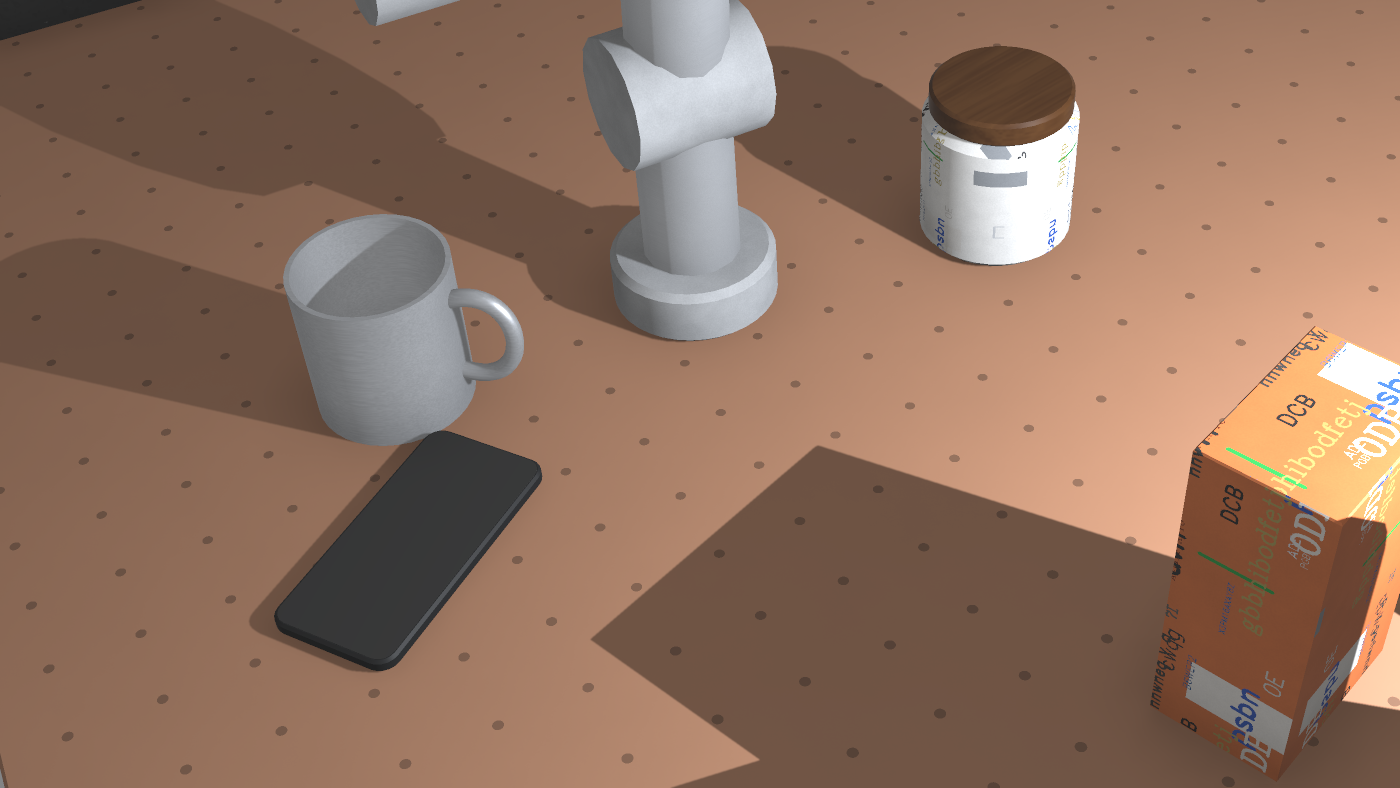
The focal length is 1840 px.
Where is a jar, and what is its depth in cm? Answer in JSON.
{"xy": [998, 155], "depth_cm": 102.8}
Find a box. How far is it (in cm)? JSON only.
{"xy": [1286, 554], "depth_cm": 73.1}
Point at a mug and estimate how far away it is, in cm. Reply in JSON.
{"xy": [400, 349], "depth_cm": 96.6}
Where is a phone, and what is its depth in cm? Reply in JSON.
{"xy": [408, 550], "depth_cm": 94.0}
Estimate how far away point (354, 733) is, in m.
0.87
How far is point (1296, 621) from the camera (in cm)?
74.9
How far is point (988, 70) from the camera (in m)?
1.06
